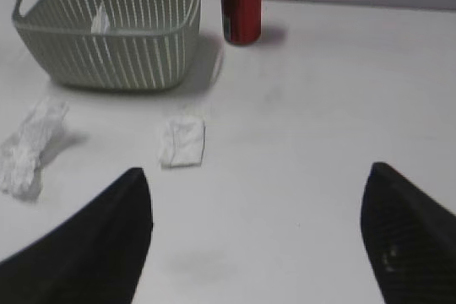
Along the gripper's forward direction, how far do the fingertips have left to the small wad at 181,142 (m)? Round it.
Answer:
~0.31 meters
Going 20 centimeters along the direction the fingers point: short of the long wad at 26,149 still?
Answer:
Yes
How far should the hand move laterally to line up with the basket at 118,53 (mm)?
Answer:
Left 150 millimeters
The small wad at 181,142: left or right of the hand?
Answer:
Left
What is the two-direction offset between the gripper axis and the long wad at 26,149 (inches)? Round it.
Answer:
Left 9 inches, down 6 inches
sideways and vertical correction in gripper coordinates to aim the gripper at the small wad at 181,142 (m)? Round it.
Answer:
Left 0.08 meters, down 0.15 meters
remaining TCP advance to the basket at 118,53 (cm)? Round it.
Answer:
~36 centimeters
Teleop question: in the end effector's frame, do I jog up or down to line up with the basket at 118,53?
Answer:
Down
